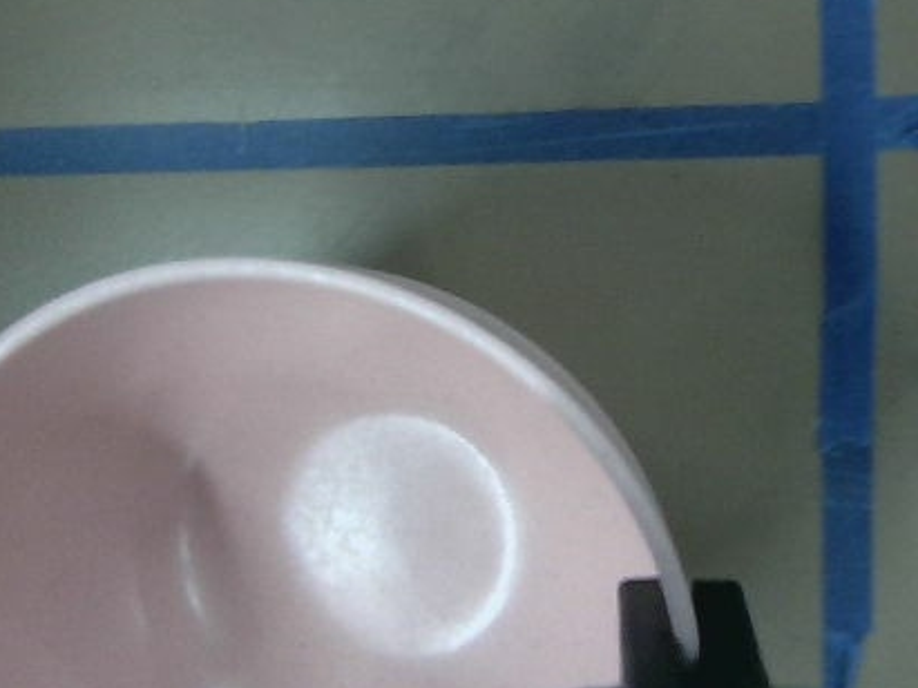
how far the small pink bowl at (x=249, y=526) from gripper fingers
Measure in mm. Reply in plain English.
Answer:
The separation between the fingertips and the small pink bowl at (x=249, y=526) measures 80 millimeters.
